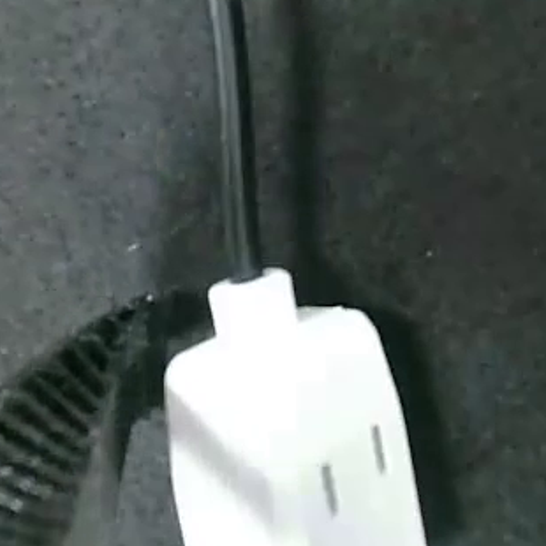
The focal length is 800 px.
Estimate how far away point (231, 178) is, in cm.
10.8
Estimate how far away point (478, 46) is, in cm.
9.9
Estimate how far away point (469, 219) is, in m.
0.106
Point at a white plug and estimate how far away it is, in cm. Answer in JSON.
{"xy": [295, 485], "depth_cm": 9.8}
